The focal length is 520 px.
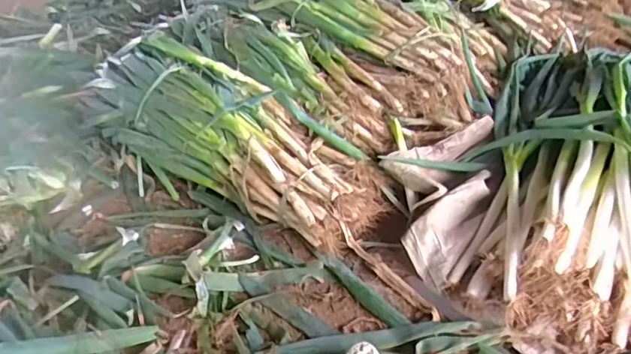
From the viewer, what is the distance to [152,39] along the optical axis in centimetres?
145.7

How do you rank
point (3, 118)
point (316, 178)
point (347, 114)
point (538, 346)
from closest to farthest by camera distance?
point (538, 346) → point (316, 178) → point (347, 114) → point (3, 118)

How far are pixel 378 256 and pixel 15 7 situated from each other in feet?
6.409

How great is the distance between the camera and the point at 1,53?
1.869 metres

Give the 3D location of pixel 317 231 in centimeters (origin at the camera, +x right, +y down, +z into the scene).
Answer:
(0.4, 11.8, 113.1)

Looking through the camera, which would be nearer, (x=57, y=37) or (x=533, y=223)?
(x=533, y=223)

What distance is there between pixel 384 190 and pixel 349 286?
10.52 inches

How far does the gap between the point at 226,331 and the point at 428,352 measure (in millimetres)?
387

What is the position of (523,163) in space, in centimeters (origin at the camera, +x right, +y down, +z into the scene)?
(48.0, -3.2, 120.7)

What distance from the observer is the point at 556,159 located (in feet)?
3.801

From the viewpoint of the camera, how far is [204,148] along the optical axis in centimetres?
127.1

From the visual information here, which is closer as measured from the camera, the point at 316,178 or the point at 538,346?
the point at 538,346

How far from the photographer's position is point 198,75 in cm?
132.4

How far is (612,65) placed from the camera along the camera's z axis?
1.298 meters

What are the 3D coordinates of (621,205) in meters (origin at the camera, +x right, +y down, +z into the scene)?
(0.581, 0.053, 0.992)

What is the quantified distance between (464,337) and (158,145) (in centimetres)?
87.6

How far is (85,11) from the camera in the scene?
7.642ft

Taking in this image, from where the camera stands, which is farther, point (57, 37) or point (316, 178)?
point (57, 37)

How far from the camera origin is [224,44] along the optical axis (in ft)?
4.967

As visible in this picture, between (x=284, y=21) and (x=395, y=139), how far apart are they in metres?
0.545

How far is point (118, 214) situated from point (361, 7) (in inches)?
35.31

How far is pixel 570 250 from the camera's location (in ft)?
3.078

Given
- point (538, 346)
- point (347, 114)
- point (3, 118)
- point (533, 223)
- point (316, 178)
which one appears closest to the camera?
point (538, 346)
